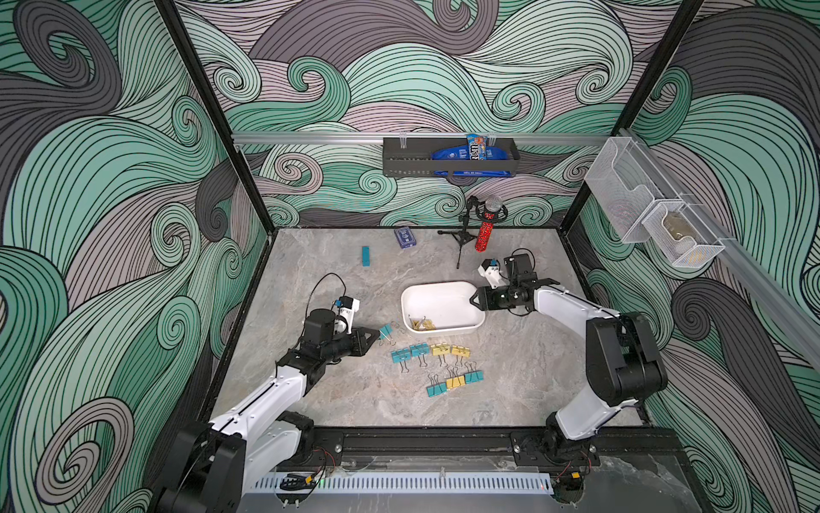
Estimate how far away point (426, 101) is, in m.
0.90
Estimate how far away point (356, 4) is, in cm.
74.8
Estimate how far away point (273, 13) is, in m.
0.76
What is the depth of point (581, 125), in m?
0.96
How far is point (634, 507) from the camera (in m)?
0.70
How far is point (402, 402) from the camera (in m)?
0.82
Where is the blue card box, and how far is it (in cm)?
(406, 238), 118.0 cm
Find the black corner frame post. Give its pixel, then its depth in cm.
(688, 10), 71.6 cm
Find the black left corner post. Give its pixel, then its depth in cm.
(167, 7), 71.3 cm
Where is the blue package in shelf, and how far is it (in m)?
(461, 152), 0.938 m
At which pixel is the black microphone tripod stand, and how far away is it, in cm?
(469, 214), 104.7 cm
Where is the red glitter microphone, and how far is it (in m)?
(494, 203), 0.920 m
